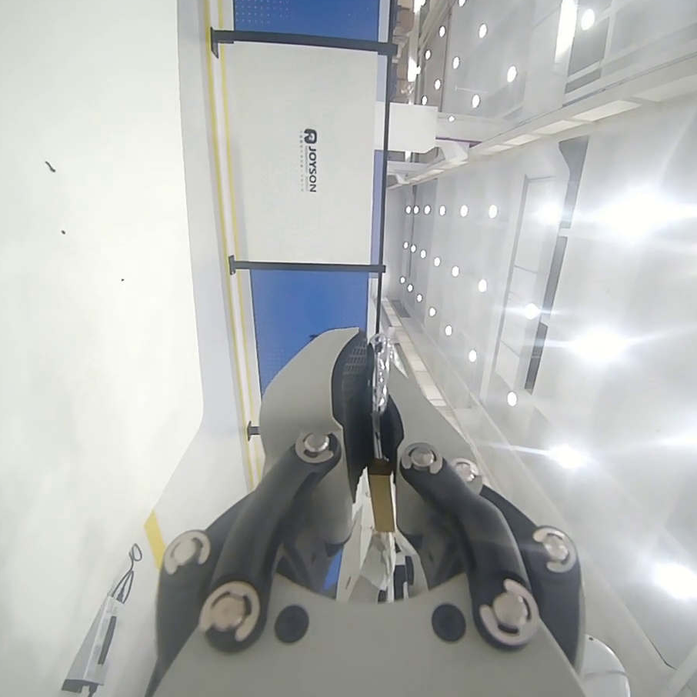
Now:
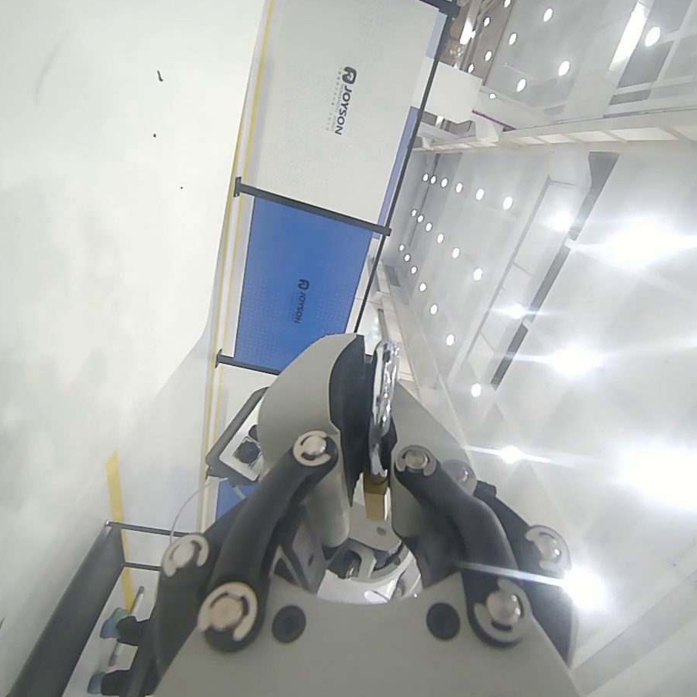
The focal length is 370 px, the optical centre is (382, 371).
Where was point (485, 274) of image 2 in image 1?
[489, 283]
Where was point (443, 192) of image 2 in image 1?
[428, 219]
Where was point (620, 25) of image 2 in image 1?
[554, 19]
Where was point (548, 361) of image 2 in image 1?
[576, 352]
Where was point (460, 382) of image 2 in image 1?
[494, 395]
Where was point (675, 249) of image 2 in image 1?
[672, 209]
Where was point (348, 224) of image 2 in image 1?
[343, 271]
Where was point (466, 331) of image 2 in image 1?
[486, 343]
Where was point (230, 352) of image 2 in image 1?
[256, 421]
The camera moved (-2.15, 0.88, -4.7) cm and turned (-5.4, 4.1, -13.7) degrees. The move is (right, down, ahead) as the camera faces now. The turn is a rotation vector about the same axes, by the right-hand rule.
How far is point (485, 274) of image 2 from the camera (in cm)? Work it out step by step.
Same point in image 1: (489, 283)
Lens distortion: small
With the camera's turn undone = (489, 283) rotated by (5.4, -4.1, 13.7) degrees = (485, 273)
Shift in y = 273 - 274 = -1 px, too small to triangulate
Estimated depth ≈ 584.7 cm
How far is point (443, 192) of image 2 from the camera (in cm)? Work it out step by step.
Same point in image 1: (428, 219)
Lens distortion: small
With the camera's turn undone = (428, 219) rotated by (5.4, -4.1, 13.7) degrees = (443, 191)
Shift in y = 191 - 192 = -1 px, too small to triangulate
Estimated depth ≈ 679.8 cm
